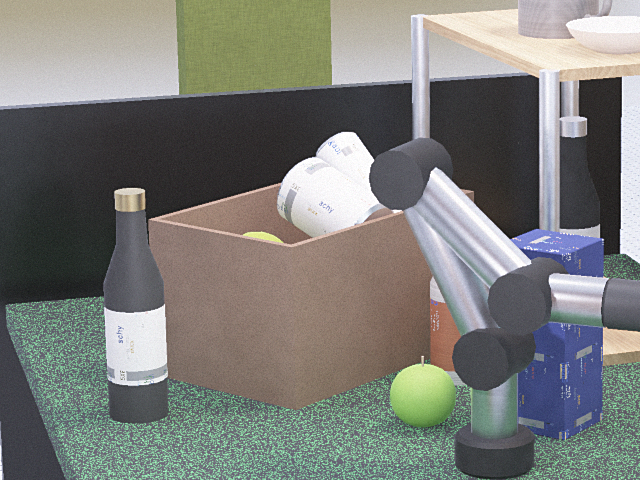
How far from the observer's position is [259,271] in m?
2.416

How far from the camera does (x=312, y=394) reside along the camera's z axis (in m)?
2.438

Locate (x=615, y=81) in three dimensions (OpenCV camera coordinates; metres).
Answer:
(0.369, -0.198, 2.994)

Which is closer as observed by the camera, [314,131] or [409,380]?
[409,380]

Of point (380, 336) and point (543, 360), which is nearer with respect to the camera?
point (543, 360)

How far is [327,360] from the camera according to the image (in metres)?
2.449

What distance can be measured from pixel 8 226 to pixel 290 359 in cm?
58.0

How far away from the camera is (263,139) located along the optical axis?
2.907 metres

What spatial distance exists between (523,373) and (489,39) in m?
0.472

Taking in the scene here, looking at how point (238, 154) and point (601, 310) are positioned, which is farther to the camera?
point (238, 154)

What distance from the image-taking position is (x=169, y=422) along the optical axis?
2.393 metres

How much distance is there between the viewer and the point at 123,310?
93.07 inches

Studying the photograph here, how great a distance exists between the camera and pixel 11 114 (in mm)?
2830

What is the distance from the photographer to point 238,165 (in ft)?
9.541

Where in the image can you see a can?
[325,199]

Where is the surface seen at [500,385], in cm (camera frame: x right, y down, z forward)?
(16.6, 13.4, 220.1)

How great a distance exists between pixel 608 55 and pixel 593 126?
48.1 cm

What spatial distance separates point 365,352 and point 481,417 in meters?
0.303
